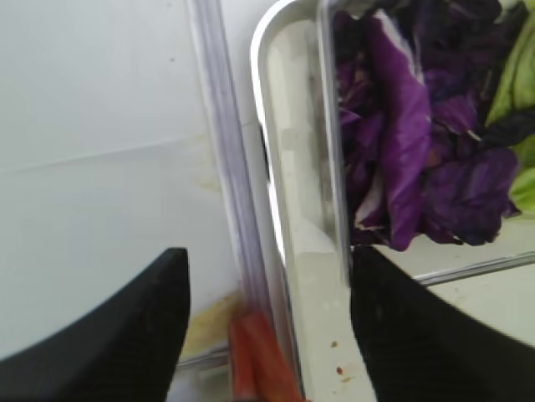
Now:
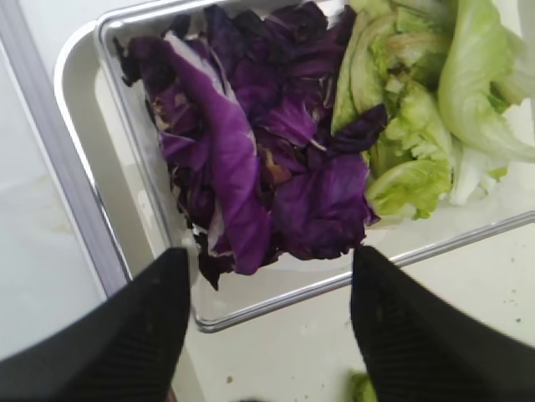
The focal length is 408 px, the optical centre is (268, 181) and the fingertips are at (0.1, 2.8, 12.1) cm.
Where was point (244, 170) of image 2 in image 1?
[417, 150]
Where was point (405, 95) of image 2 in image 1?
out of view
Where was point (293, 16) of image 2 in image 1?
[474, 6]
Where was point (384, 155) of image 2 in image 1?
[525, 153]
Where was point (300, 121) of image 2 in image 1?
[463, 110]
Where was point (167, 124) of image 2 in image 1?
[341, 98]
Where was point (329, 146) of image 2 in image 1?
[483, 138]
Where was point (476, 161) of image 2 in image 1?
out of view
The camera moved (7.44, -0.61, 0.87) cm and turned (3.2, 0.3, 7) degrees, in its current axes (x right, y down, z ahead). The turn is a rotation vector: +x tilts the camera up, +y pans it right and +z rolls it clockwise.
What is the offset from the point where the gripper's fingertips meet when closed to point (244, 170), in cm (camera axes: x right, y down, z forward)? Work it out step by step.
Same point in image 1: (417, 150)
Lens distortion: small
Without the rotation = (417, 150) rotated by (-3.2, -0.3, -7) degrees = (411, 155)
Disparity in x = 411 - 244 = 167 px
Pixels from centre = 411 - 268 = 143 px
Depth = (focal length · move right - pixels from centre · move ahead) / disparity = (408 · 7.44 - 143 · 0.87) / 167 = (3035.52 - 124.41) / 167 = 2911.11 / 167 = 17.4 cm
Right of the camera = (x - centre x) · depth / focal length = (244 - 268) · 17.4 / 408 = -1.0 cm
Down from the camera = (y - centre y) · depth / focal length = (170 - 181) · 17.4 / 408 = -0.5 cm
From the fingertips = (right, down, depth) - fingertips = (-1.0, -0.5, 17.4) - (0.1, 2.8, 12.1) = (-1.1, -3.3, 5.3) cm
Between the fingers? no
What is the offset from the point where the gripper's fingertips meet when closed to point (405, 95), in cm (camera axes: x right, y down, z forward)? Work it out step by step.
Same point in image 1: out of view, so can't triangulate
Depth ≈ 19.7 cm
Right of the camera = (x - centre x) · depth / focal length = (405 - 268) · 19.7 / 408 = 6.6 cm
Down from the camera = (y - centre y) · depth / focal length = (95 - 181) · 19.7 / 408 = -4.2 cm
From the fingertips = (right, down, depth) - fingertips = (6.6, -4.2, 19.7) - (0.1, 2.8, 12.1) = (6.5, -7.0, 7.6) cm
Between the fingers? no
